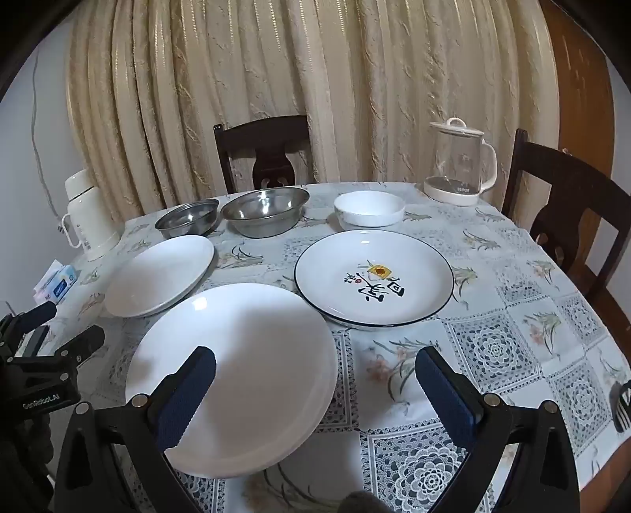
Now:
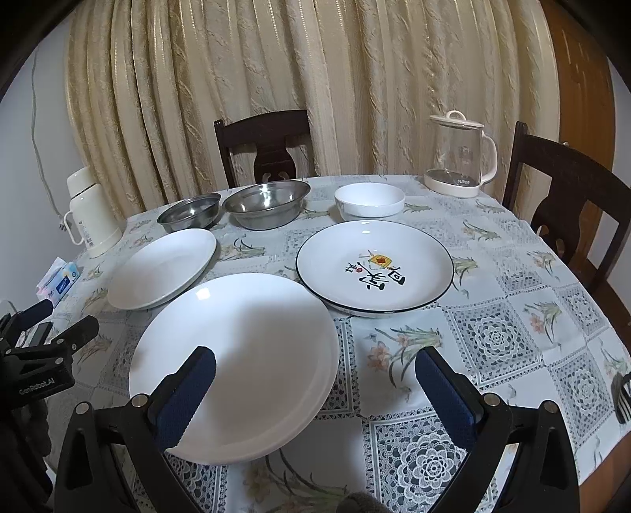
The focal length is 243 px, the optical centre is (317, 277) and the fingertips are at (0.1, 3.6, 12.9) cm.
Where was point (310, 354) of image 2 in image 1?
[308, 367]
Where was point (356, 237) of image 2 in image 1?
[355, 247]
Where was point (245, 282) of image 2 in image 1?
[243, 292]
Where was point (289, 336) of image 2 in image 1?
[287, 347]
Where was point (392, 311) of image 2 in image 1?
[391, 325]
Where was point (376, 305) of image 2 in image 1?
[375, 317]
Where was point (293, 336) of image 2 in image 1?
[291, 348]
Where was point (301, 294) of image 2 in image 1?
[299, 305]
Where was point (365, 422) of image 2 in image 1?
[363, 436]
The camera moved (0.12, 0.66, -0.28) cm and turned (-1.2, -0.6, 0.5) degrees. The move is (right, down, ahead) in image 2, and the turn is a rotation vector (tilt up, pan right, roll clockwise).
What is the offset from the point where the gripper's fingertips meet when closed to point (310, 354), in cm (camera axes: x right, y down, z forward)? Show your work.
In image 1: (308, 367)
Lens distortion: small
With the camera's turn undone = (308, 367) rotated by (1.2, 0.6, -0.5) degrees = (311, 361)
Shift in y = 361 - 354 = 7 px, too small to triangulate
Depth by eye: about 19.4 cm
Right of the camera: about -0.6 cm
Down from the camera: about 6.4 cm
Offset = (right, down, depth) - fingertips = (-0.6, 6.4, 19.4) - (0.1, 3.6, 12.9) = (-0.7, 2.8, 6.5) cm
Between the fingers? no
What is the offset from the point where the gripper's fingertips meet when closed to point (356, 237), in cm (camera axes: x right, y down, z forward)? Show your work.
In image 1: (355, 247)
Lens distortion: small
With the camera's turn undone = (355, 247) rotated by (1.2, 0.6, -0.5) degrees = (357, 241)
Shift in y = 241 - 237 = 4 px, too small to triangulate
Depth by eye: about 32.5 cm
Right of the camera = (x - centre x) * depth / focal length = (356 - 317) * 32.5 / 243 = 5.2 cm
Down from the camera = (y - centre y) * depth / focal length = (237 - 277) * 32.5 / 243 = -5.3 cm
Offset = (right, down, depth) - fingertips = (5.2, -5.3, 32.5) - (0.1, 3.6, 12.9) = (5.1, -8.9, 19.6) cm
Between the fingers? no
